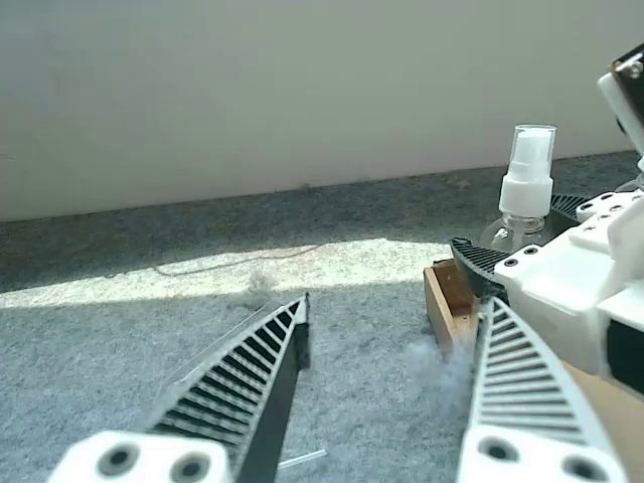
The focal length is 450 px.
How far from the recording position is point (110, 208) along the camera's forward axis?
0.501 meters

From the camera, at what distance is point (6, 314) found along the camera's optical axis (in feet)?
1.233

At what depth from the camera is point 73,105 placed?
0.436 meters

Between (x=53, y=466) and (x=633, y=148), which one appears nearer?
(x=53, y=466)

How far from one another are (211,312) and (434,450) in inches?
7.41

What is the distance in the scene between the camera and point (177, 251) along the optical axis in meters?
0.420

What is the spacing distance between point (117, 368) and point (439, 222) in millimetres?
283

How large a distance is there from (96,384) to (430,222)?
292 millimetres

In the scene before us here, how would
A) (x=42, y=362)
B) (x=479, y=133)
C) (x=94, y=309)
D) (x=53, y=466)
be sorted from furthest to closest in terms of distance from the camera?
(x=479, y=133) → (x=94, y=309) → (x=42, y=362) → (x=53, y=466)

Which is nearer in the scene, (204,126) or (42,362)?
(42,362)

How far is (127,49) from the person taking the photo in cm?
40.8

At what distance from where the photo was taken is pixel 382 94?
434 millimetres

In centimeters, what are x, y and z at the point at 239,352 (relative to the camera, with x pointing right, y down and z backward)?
(-2.0, 2.6, -10.8)

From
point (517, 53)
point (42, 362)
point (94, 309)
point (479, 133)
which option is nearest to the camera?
point (42, 362)

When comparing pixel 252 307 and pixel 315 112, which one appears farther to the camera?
pixel 315 112

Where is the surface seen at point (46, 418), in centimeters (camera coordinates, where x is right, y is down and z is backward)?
(-17.4, 11.2, -28.8)

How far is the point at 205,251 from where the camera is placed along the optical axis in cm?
41.4

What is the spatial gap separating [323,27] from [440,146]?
0.536 feet

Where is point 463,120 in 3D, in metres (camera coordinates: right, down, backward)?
(0.139, -0.120, -0.450)

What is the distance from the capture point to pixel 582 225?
0.604ft

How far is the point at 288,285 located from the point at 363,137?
183 mm

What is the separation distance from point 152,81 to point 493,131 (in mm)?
334

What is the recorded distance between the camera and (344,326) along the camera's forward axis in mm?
320
